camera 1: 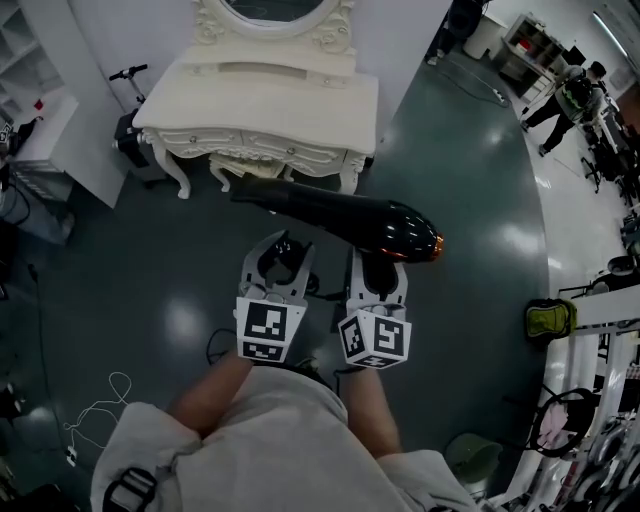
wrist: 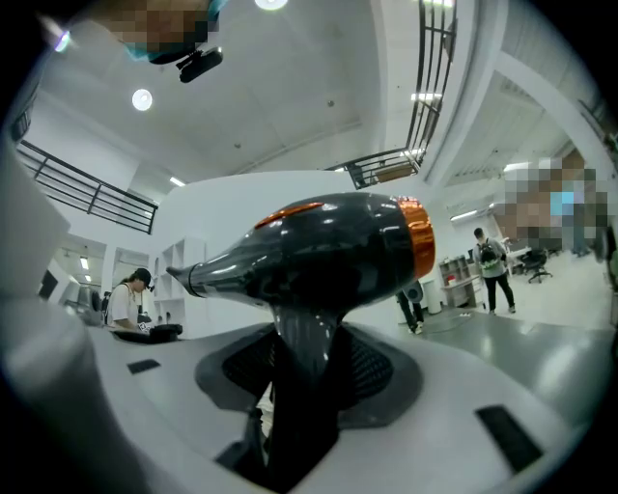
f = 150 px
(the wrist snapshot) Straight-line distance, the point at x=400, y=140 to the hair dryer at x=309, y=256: 5.0 metres.
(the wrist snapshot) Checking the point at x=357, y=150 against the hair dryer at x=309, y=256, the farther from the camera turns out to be the point at x=357, y=150.
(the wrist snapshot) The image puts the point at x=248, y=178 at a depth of 1.5 metres.
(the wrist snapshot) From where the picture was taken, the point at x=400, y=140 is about 3.1 metres away.
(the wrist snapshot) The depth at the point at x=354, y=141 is 3.9 metres.
